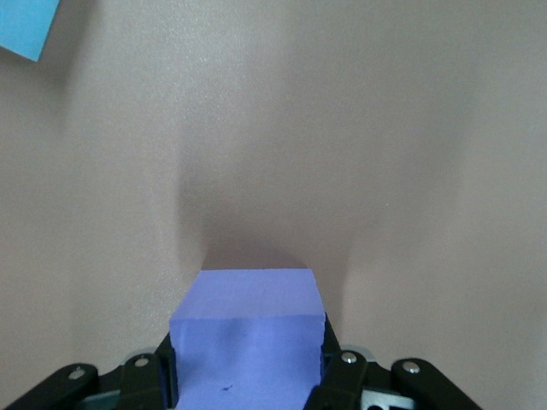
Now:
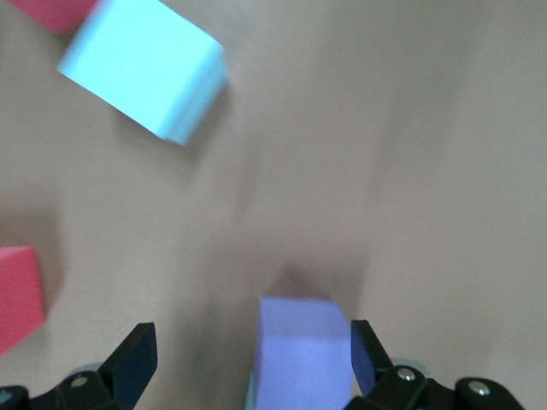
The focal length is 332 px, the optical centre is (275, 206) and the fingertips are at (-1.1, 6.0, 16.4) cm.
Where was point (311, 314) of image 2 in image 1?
[266, 286]
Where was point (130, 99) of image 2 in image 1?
out of view
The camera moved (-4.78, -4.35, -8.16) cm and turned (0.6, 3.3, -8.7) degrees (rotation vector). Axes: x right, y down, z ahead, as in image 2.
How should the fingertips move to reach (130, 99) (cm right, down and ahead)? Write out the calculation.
Match in image 1: out of view, so can't triangulate
Depth by eye ≈ 17.3 cm
Right of the camera = (x − centre x) × depth / focal length = (130 − 275) × 17.3 / 332 = -7.6 cm
Down from the camera = (y − centre y) × depth / focal length = (99 − 206) × 17.3 / 332 = -5.6 cm
From the fingertips = (right, down, depth) − fingertips = (-7.6, -5.6, 17.3) − (-1.1, 6.0, 16.4) = (-6.5, -11.6, 0.9) cm
Would closing now pinch that exact spot? no
